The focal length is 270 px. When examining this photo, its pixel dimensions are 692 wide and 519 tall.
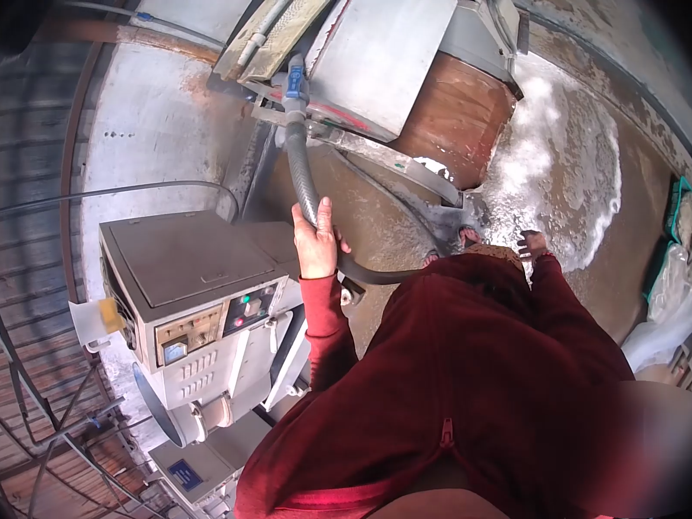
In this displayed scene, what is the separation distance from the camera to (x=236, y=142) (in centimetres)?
157.9

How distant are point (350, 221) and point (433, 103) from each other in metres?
0.803

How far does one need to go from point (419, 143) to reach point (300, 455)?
1063 millimetres

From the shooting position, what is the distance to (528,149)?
3.166 ft

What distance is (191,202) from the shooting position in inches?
63.66

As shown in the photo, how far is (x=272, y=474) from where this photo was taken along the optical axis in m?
0.155

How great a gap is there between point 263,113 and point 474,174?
838 millimetres

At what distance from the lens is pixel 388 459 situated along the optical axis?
14.2 centimetres

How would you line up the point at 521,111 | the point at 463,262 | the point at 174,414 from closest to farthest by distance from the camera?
1. the point at 463,262
2. the point at 174,414
3. the point at 521,111

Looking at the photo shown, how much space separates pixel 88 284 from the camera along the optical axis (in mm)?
1075

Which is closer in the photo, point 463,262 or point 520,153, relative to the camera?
point 463,262

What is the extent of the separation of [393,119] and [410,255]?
87.3 centimetres

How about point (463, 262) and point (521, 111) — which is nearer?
point (463, 262)

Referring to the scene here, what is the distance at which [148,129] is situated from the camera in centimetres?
104.5

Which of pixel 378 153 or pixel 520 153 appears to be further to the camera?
pixel 520 153

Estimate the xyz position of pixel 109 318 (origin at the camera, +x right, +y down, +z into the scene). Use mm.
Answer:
(-643, 159, 495)

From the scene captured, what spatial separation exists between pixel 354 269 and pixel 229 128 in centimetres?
162.4

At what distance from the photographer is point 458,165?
940mm

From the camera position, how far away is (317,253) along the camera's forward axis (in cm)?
33.4

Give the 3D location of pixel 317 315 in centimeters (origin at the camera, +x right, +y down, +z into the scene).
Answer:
(-3.7, 7.3, 34.0)

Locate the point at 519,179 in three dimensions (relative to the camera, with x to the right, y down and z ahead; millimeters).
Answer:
(816, -375, 1015)

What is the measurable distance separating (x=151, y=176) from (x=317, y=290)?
1513 millimetres

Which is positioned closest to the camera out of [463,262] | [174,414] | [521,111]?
[463,262]
